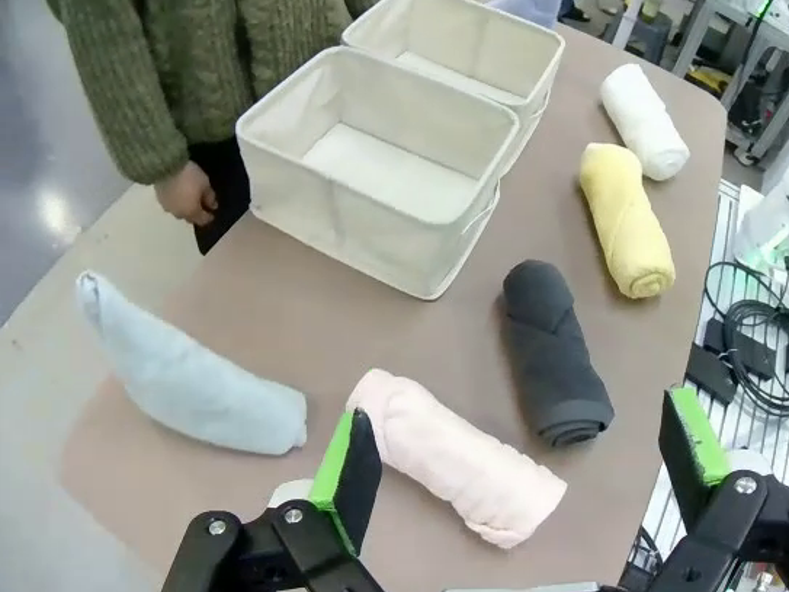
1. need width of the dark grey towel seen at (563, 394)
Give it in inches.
Approx. 3.0 in
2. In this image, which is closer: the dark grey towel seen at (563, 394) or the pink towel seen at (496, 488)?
The pink towel
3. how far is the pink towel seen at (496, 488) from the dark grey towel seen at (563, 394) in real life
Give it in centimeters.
Approx. 11.8 cm
